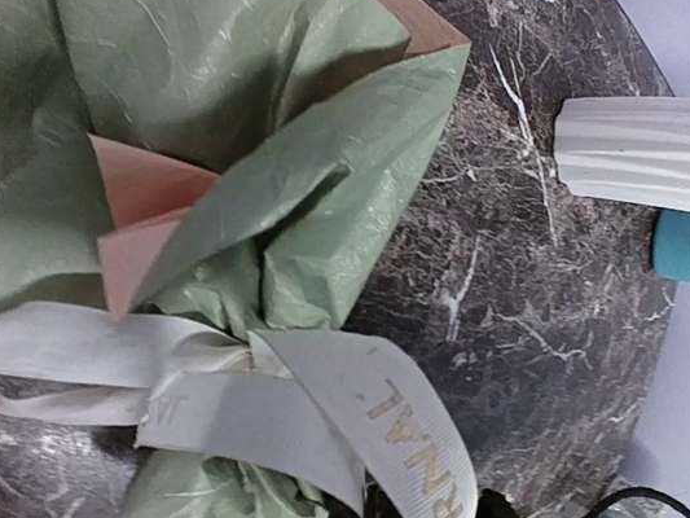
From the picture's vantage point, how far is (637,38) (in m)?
0.39

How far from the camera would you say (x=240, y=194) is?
0.13 metres

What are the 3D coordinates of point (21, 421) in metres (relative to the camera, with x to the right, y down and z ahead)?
(-0.134, 0.065, 0.140)

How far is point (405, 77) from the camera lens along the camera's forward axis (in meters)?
0.15

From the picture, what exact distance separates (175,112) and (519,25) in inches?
9.58

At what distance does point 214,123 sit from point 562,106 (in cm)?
27.6

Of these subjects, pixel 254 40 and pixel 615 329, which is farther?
pixel 615 329

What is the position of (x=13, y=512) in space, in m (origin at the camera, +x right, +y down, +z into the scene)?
(-0.151, 0.112, 0.139)

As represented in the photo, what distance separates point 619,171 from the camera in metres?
0.27

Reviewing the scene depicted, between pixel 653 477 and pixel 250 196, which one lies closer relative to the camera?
pixel 250 196

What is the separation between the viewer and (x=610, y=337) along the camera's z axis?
0.45 metres

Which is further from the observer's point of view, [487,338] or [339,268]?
[487,338]

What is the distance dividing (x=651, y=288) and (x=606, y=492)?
39.6cm

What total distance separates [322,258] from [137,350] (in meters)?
0.07

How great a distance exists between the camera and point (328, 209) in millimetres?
143

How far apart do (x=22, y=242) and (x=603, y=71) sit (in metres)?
0.45

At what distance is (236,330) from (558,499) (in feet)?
1.80

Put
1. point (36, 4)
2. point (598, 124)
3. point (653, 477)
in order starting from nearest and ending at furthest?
point (36, 4), point (598, 124), point (653, 477)

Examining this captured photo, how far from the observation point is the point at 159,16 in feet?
0.43

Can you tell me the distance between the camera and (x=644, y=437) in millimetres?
688

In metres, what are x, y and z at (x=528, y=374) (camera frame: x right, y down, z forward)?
(0.156, 0.098, 0.348)

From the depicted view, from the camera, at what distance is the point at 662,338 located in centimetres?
62.4

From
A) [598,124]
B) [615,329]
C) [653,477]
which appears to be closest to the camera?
[598,124]
